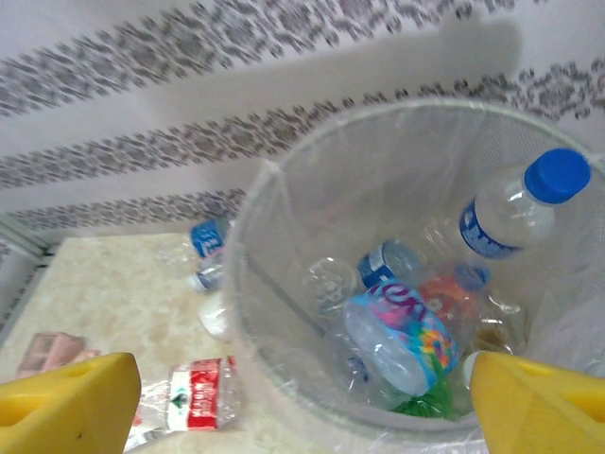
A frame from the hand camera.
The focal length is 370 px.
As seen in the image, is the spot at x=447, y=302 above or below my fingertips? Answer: Above.
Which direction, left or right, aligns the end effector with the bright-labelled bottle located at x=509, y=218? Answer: Right.
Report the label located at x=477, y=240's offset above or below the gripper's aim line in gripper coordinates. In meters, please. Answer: 0.06 m down.
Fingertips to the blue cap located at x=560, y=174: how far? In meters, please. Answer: Approximately 0.22 m.
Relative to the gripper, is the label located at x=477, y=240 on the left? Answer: No.
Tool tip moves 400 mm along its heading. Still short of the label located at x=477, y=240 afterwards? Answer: No.
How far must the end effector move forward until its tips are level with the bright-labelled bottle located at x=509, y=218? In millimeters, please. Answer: Approximately 173 mm.
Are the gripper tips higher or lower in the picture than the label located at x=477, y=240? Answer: Lower.
